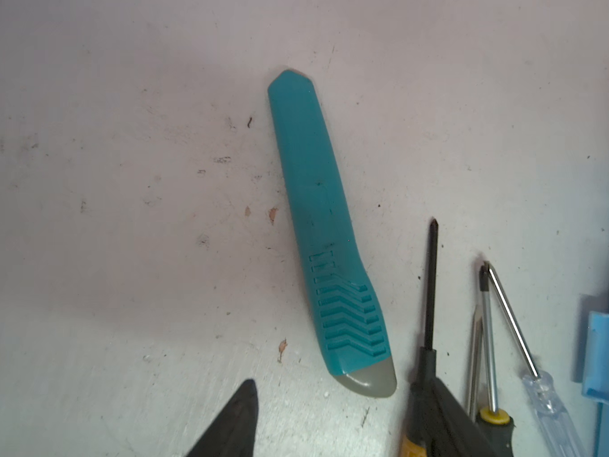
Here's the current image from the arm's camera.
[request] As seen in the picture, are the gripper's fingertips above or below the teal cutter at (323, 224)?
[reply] In the picture, the gripper's fingertips are below the teal cutter at (323, 224).
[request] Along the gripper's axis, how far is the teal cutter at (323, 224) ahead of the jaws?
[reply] Roughly 7.0 cm ahead of the tips.
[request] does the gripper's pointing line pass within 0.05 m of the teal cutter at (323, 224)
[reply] Yes.
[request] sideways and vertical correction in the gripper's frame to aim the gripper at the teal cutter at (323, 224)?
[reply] Go 0.5 cm to the left and 2.4 cm up.
